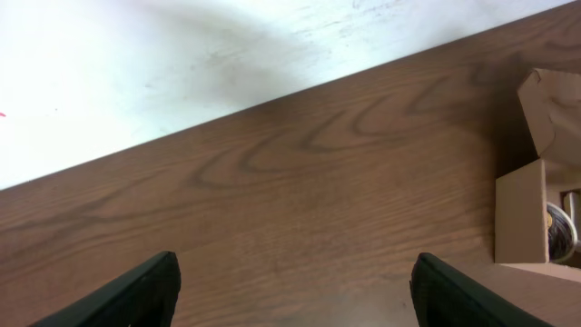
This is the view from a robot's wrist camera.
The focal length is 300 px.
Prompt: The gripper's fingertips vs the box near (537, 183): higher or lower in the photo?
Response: lower

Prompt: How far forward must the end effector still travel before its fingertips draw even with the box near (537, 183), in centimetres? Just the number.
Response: 25.8

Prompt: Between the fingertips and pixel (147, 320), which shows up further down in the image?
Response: pixel (147, 320)

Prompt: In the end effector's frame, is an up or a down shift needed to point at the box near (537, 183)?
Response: down

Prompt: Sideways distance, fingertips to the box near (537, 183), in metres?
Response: right: 0.317

